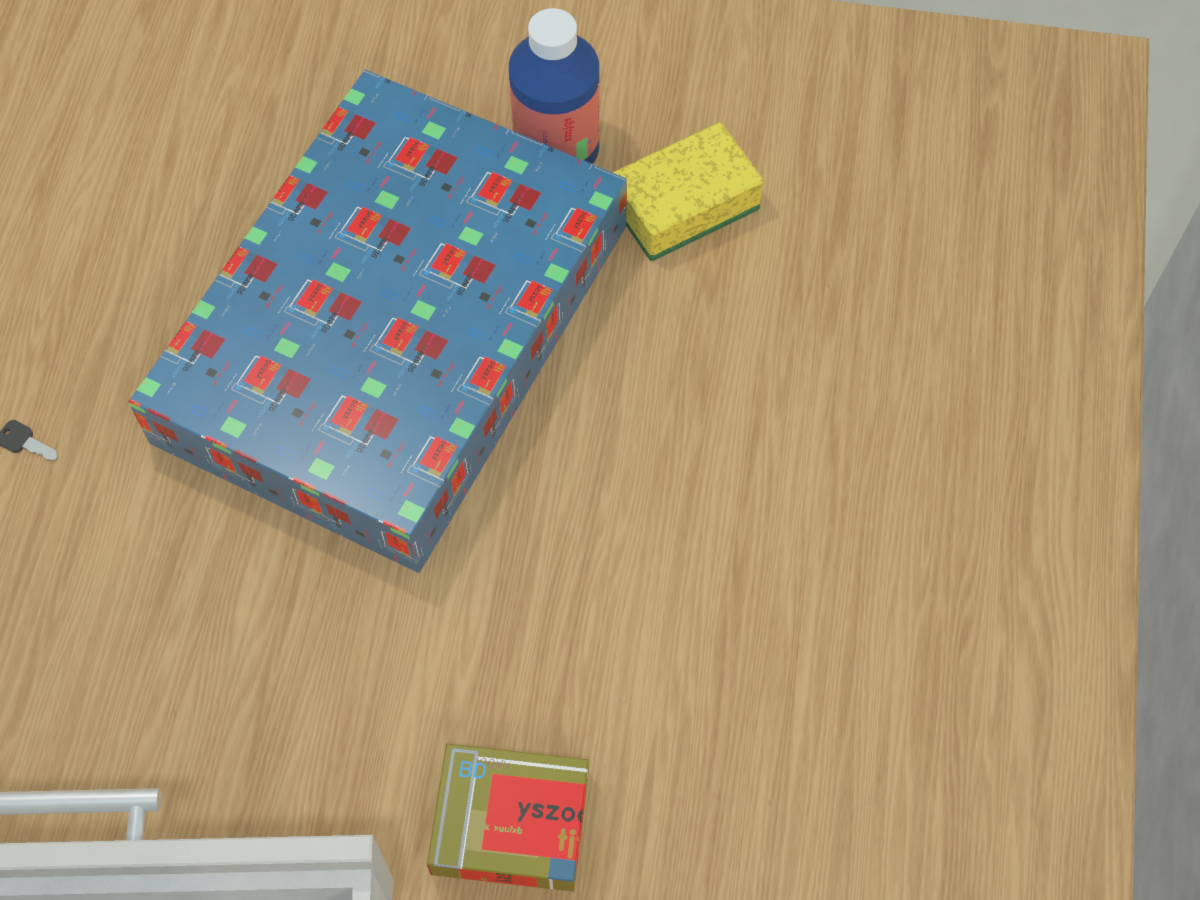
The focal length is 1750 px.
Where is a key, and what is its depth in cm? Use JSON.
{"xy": [24, 441], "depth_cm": 108.8}
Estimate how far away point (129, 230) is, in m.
1.162
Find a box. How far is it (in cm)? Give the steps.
Location: (509, 817)
Edge pixels: (436, 808), (581, 825)
Size in the image = √((581 - 436)² + (825 - 808)²) = 146 px
Actual size ≈ 8.0 cm
Depth = focal length · actual size / size in the image = 1750 · 8.0 / 146 = 95.9 cm
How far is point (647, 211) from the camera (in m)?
1.127
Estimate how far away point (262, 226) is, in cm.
109.6
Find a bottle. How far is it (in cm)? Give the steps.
Location: (556, 86)
Edge pixels: (510, 86), (599, 86)
Size in the image = 599 - 510 = 89 px
Actual size ≈ 5.7 cm
Depth = focal length · actual size / size in the image = 1750 · 5.7 / 89 = 112.1 cm
